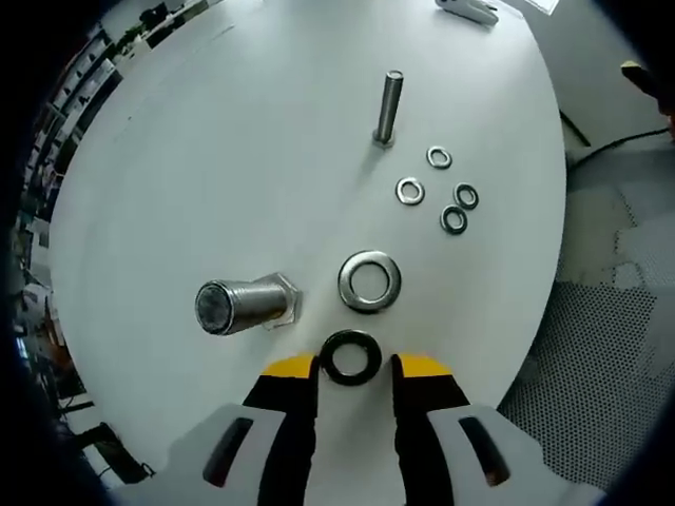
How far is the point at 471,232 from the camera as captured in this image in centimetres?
13.4

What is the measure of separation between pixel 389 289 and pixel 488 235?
8.0 centimetres

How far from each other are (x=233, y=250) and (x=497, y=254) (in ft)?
0.588

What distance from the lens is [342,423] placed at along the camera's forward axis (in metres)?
0.118

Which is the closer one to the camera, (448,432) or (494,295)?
(448,432)

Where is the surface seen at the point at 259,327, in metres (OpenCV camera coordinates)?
(-0.057, 0.044, 0.127)

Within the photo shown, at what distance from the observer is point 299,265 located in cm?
13.2

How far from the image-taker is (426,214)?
0.135 m

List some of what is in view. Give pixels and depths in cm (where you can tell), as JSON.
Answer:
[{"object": "dark metal ring washer", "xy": [351, 357]}, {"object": "larger silver flat washer", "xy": [369, 280], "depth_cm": 13.0}, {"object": "slim upright steel bolt", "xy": [387, 106], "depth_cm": 10.4}, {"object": "round white table", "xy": [211, 158], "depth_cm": 14.5}]

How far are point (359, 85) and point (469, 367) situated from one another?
237 mm

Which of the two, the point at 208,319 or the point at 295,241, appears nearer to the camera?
the point at 208,319

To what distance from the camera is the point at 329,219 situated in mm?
136

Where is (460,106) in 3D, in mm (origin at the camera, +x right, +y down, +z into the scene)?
(98, -136, 149)

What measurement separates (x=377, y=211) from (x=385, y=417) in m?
0.135

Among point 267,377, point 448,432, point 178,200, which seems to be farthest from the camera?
point 178,200

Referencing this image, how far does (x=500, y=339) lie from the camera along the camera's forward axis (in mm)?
123

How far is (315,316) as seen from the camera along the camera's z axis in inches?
5.04

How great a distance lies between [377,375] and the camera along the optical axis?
0.123 m
